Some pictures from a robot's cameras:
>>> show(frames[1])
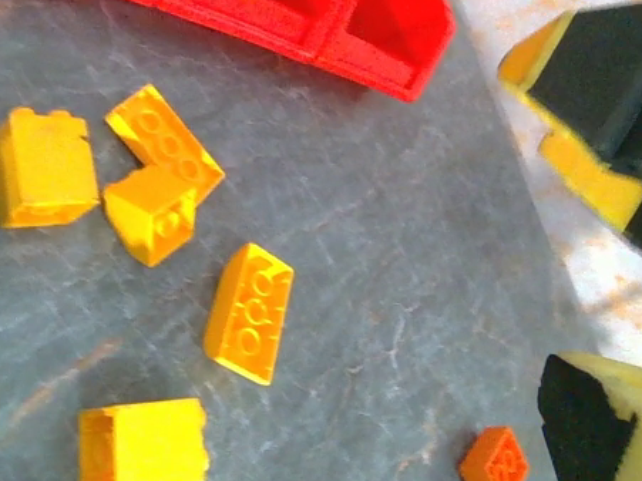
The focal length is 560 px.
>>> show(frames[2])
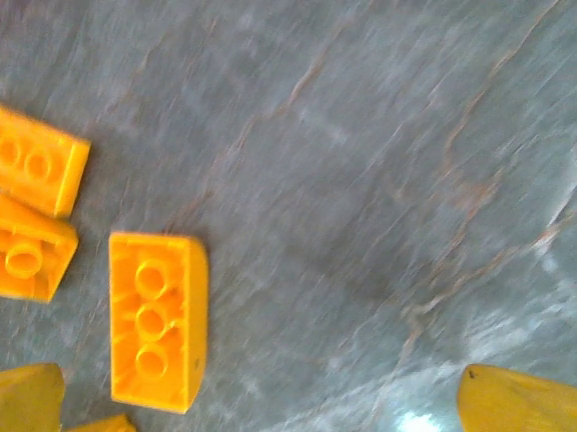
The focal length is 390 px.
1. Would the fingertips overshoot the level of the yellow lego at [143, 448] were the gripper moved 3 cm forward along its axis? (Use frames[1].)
no
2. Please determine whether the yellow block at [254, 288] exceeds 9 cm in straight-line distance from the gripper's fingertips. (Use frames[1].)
yes
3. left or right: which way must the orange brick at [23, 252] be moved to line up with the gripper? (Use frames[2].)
right
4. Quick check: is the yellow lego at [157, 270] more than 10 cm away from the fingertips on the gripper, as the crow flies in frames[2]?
no
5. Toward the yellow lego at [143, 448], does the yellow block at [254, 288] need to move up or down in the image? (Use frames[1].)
down
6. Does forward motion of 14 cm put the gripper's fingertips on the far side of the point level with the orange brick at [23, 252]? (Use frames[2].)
yes
